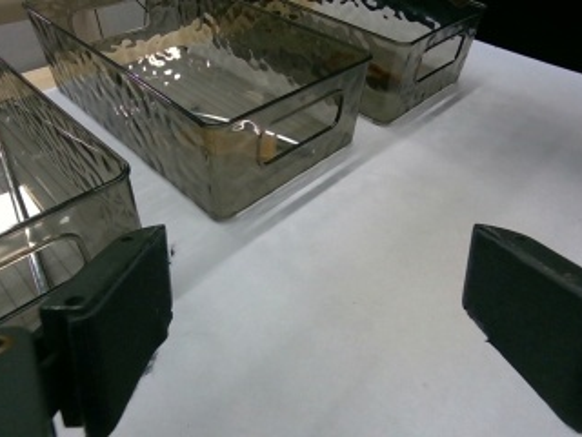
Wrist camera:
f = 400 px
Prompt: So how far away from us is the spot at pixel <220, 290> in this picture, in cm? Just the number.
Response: 23.0

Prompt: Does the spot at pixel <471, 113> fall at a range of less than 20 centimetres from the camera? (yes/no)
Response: no

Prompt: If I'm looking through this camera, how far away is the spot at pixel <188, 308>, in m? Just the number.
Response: 0.221

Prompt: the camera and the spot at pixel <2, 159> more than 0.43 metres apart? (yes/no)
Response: no

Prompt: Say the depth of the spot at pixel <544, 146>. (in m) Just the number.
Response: 0.357

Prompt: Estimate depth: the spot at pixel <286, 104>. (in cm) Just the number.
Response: 24.4

